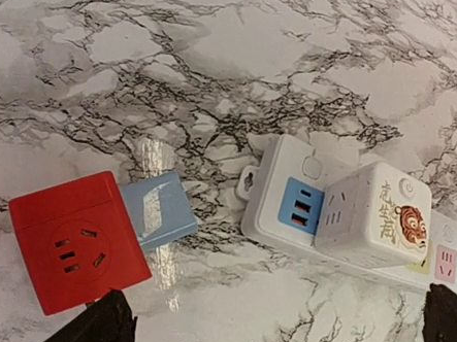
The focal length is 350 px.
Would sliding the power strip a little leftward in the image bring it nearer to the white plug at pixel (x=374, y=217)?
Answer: no
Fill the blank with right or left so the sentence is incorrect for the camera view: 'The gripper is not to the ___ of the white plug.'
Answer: left
